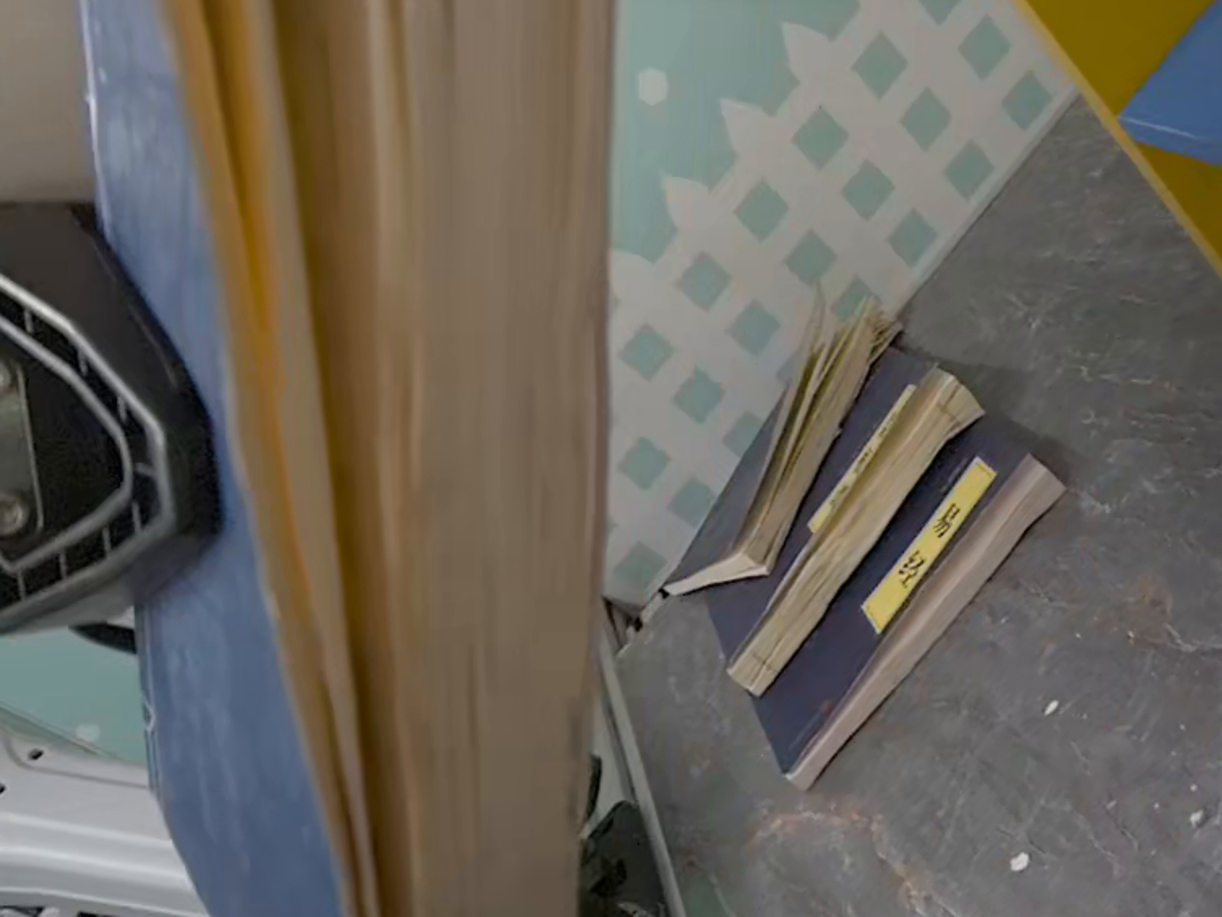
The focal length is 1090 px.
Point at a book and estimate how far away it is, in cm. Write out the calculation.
Position in the image: (747, 526)
Opposite edges: (714, 584), (865, 306)
Span in the image = √((865 - 714)² + (584 - 306)²) = 316 px
True span ≈ 18.6 cm
Depth = focal length × true span / span in the image = 1090 × 18.6 / 316 = 64.2 cm
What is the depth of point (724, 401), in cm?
78.6
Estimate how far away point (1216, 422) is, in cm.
46.4
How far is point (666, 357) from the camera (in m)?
0.760
